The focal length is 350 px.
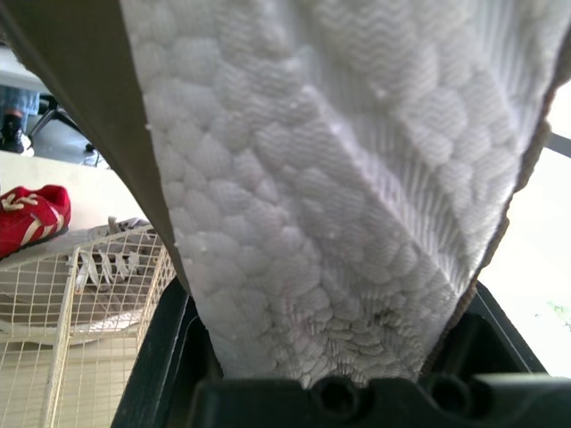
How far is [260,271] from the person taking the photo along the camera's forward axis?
6.1 cm

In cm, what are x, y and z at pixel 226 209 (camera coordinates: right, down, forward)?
(-1.0, -0.1, 6.3)

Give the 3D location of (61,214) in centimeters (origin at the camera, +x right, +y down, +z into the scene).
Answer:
(-30.7, 0.3, 48.1)

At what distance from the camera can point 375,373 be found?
7.2 cm

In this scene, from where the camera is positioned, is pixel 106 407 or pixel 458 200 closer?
pixel 458 200

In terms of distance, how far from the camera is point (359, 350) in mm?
68

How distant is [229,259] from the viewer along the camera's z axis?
0.204ft

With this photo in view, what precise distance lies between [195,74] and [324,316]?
0.153 ft

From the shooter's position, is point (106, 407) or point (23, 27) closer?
point (23, 27)

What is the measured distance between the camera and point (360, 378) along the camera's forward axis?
72 mm

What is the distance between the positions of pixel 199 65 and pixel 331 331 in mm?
52

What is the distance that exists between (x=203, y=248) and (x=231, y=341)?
18 millimetres

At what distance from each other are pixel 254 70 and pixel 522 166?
0.051 m

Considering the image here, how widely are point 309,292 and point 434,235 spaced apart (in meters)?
0.026

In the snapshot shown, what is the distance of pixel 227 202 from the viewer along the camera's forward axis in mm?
62

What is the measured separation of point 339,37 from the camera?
50mm

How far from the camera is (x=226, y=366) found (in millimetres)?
68

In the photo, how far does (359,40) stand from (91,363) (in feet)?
1.387

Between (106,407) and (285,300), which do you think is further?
(106,407)

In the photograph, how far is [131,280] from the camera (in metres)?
0.359

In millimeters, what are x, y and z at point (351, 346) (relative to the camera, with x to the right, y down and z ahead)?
(14, 26, 68)
